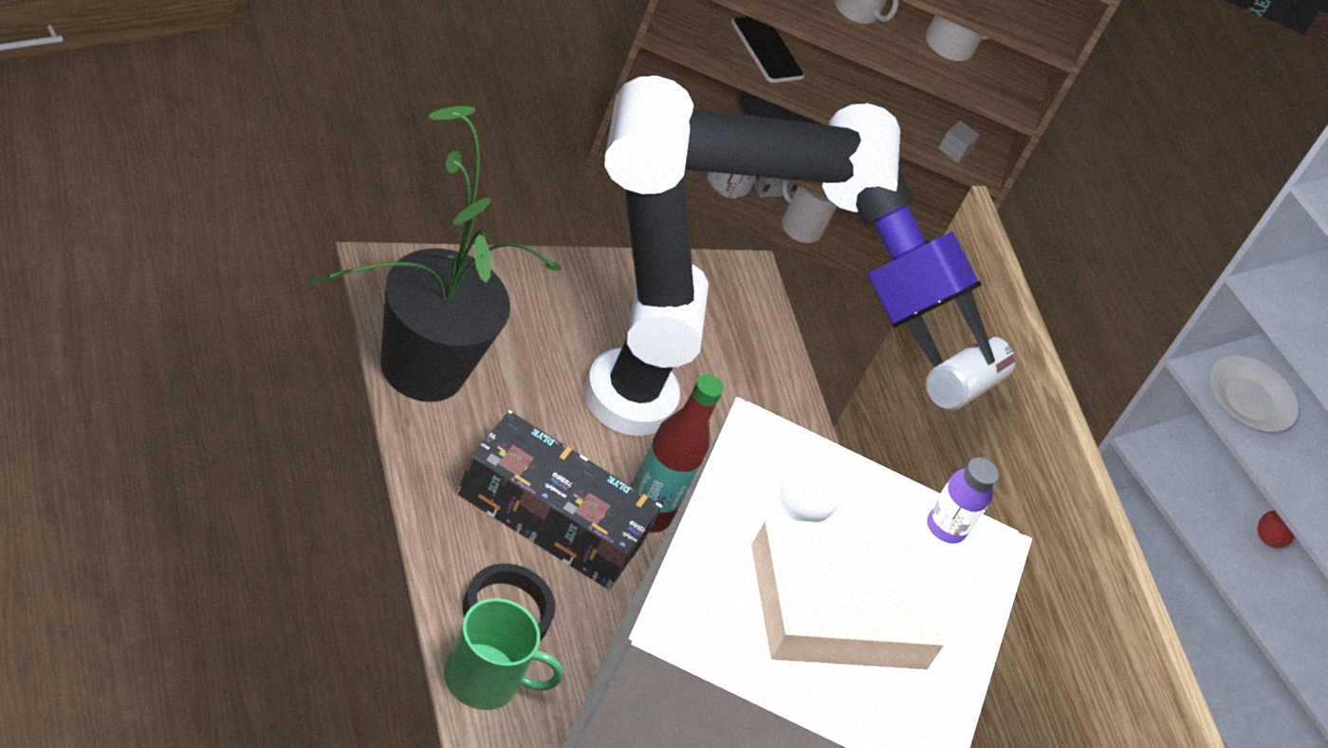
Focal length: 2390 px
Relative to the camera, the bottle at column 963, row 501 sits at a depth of 2.20 m.
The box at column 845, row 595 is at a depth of 2.11 m.
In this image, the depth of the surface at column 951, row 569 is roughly 2.22 m.
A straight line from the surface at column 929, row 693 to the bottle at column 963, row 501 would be 0.19 m long.
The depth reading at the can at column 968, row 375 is 2.66 m.
